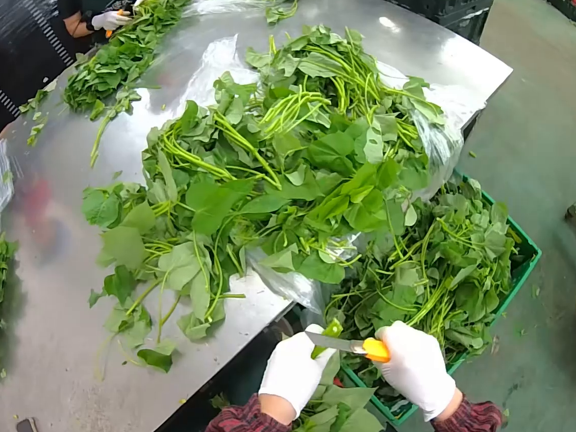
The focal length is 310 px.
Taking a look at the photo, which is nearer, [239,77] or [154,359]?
[154,359]

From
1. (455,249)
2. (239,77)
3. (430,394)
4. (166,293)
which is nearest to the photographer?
(430,394)

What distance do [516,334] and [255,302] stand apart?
1.322 meters

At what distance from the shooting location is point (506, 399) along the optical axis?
980 mm

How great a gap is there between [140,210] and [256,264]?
204 millimetres

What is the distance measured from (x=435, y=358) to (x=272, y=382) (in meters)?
0.199

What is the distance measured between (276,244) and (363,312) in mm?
293

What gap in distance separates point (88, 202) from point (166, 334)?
10.68 inches

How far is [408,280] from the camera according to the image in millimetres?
620

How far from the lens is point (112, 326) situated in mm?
490

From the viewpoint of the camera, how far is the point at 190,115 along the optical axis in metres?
0.485

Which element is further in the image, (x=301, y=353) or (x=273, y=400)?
(x=301, y=353)

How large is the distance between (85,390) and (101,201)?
35.5 cm

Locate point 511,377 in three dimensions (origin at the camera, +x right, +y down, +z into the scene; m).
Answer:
(1.005, 0.700, 1.000)

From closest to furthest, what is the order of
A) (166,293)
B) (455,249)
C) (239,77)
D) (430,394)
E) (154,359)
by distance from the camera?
(430,394)
(154,359)
(166,293)
(455,249)
(239,77)

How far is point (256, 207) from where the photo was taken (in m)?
0.454

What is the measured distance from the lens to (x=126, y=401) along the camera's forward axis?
418mm

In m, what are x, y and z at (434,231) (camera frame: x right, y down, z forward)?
(0.319, 0.030, 0.633)

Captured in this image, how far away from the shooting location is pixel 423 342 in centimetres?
32.5

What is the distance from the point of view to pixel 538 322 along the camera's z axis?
107.1cm

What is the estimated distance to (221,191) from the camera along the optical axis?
422mm

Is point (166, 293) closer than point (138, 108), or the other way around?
point (166, 293)

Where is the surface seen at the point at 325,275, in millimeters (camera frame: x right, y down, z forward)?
(58, 91, 478)
